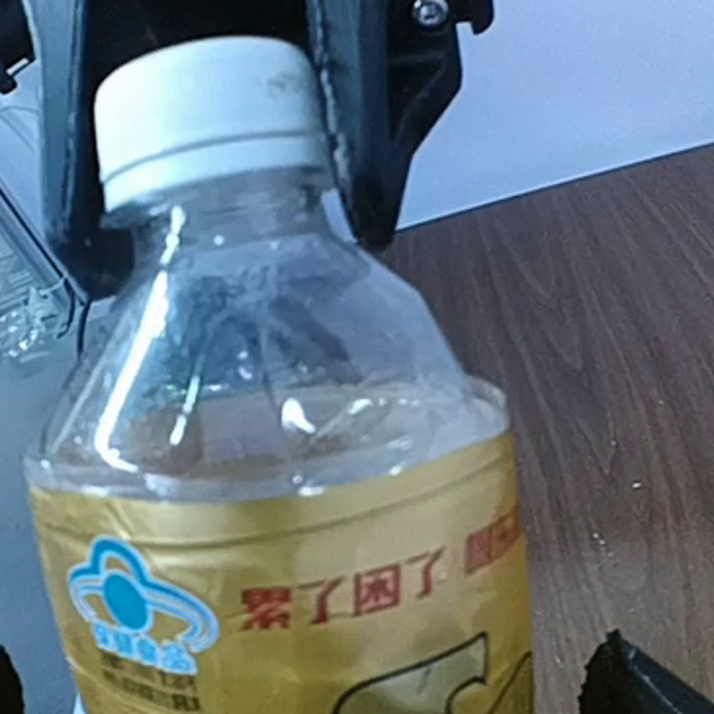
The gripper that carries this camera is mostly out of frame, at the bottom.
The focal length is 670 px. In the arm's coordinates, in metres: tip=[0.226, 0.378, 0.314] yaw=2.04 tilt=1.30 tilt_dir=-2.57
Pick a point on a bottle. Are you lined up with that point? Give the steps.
Bottle: pixel (272, 476)
Spot straight below the gripper: (303, 695)
Gap right in the picture ~ 0.017 m (as if seen from straight overhead; perspective puts the point's pixel left of the landing spot)
Gap up in the picture ~ 0.002 m
Picture right, in the arm's axes = (cos(yaw), sin(yaw)) = (cos(2.04), sin(2.04)) = (-0.452, 0.892)
Picture up, in the arm's axes = (-sin(yaw), cos(yaw)) = (-0.892, -0.452)
Move = gap right * picture right + gap up * picture up = 0.017 * (-0.452, 0.892) + 0.002 * (-0.892, -0.452) = (-0.009, 0.014) m
Goal = tip + move = (0.226, 0.378) + (-0.009, 0.014) = (0.217, 0.392) m
Distance to move = sqrt((-0.009)**2 + 0.014**2) = 0.017 m
Lined up (within 0.02 m)? 0.017 < 0.02, so yes
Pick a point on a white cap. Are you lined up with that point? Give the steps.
White cap: pixel (198, 110)
Spot straight below the gripper: (303, 695)
Gap right in the picture ~ 0.016 m (as if seen from straight overhead; perspective puts the point's pixel left of the landing spot)
Gap up in the picture ~ 0.034 m
Picture right, in the arm's axes = (cos(yaw), sin(yaw)) = (cos(2.04), sin(2.04)) = (-0.452, 0.892)
Picture up, in the arm's axes = (-sin(yaw), cos(yaw)) = (-0.892, -0.452)
Move = gap right * picture right + gap up * picture up = 0.016 * (-0.452, 0.892) + 0.034 * (-0.892, -0.452) = (-0.038, -0.001) m
Goal = tip + move = (0.226, 0.378) + (-0.038, -0.001) = (0.188, 0.377) m
Distance to move = sqrt((-0.038)**2 + (-0.001)**2) = 0.038 m
Lined up (within 0.02 m)? 0.038 >= 0.02, so no
